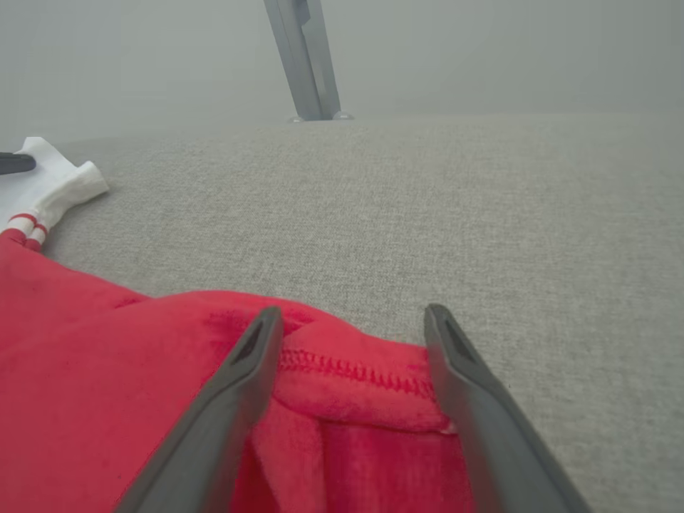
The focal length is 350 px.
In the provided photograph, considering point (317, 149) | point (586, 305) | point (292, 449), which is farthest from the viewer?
point (317, 149)

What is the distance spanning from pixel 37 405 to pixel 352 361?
10.0 cm

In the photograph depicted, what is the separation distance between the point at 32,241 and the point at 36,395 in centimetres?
10.4

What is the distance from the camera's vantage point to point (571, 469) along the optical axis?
80 millimetres

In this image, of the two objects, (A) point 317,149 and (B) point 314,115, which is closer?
(A) point 317,149

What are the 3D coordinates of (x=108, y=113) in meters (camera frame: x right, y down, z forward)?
(-0.439, -0.269, 0.684)

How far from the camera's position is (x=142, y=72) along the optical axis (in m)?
0.598

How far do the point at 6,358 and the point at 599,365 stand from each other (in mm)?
193

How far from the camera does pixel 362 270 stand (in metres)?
0.140

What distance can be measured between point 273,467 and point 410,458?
0.114 ft

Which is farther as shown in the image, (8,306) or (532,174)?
(532,174)

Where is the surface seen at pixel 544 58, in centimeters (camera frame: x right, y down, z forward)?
(23.9, -23.4, 42.3)

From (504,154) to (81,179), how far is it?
24.2 cm

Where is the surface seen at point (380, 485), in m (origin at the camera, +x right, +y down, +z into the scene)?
(0.010, 0.057, 0.082)

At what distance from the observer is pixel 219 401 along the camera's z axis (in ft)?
0.236

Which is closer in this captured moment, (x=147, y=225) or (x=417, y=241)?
(x=417, y=241)

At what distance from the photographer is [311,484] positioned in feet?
0.268

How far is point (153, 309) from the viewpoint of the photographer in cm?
11.8

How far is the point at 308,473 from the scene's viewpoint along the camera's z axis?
0.084m

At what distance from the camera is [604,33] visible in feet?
1.272

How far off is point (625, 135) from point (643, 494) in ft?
0.628

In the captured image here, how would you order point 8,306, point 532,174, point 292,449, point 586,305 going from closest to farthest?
1. point 292,449
2. point 586,305
3. point 8,306
4. point 532,174

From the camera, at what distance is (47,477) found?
3.59 inches
